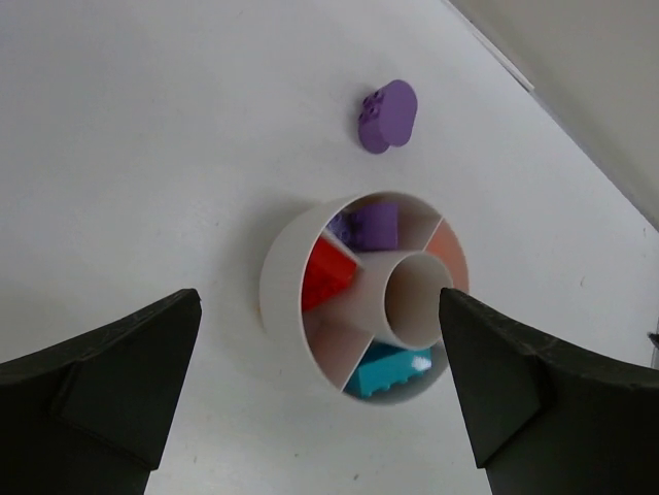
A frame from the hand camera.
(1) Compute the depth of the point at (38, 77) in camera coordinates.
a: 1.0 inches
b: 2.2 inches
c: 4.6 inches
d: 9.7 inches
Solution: d: 9.7 inches
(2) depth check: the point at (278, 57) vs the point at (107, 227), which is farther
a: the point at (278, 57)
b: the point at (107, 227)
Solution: a: the point at (278, 57)
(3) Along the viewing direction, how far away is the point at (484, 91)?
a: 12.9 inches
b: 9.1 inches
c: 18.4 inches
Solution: c: 18.4 inches
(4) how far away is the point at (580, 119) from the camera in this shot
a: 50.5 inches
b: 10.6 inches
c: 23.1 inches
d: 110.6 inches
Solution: c: 23.1 inches
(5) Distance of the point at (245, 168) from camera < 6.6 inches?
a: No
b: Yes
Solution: a: No
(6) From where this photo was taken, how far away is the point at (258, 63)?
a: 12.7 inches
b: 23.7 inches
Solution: a: 12.7 inches
